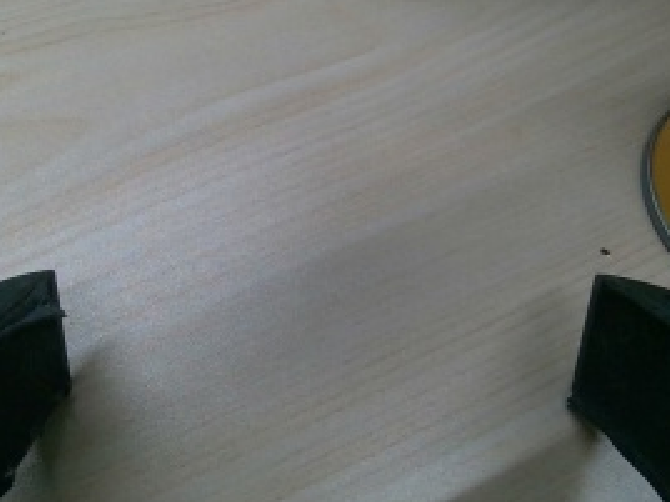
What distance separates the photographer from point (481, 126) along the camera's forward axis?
5.08 inches

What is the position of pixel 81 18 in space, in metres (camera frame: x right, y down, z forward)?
(-0.065, -0.060, 0.134)

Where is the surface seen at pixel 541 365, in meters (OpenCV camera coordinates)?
(0.037, 0.021, 0.103)

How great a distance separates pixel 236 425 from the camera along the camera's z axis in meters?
0.091

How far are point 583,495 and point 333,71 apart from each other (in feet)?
0.333

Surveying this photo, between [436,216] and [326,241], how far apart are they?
0.024 m

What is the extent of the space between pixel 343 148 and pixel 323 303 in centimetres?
3.8

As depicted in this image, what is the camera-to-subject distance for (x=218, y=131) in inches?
4.76

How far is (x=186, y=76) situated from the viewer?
0.419 feet

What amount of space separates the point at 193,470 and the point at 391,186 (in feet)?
0.226

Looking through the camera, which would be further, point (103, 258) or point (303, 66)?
point (303, 66)

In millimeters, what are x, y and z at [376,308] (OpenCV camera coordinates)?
(8, 11, 104)

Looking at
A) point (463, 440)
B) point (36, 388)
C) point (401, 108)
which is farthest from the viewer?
point (401, 108)

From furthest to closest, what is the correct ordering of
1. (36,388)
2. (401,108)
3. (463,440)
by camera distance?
(401,108)
(463,440)
(36,388)

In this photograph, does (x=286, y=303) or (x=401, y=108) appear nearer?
(x=286, y=303)

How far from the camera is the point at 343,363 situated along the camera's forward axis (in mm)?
99

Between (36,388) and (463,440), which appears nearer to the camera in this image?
(36,388)

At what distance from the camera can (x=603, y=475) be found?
95mm

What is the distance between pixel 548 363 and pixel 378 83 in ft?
0.239

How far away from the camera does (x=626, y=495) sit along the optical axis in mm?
94

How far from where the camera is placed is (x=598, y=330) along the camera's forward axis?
0.273ft

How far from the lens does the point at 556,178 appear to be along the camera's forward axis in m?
0.124

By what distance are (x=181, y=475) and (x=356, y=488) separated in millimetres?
29
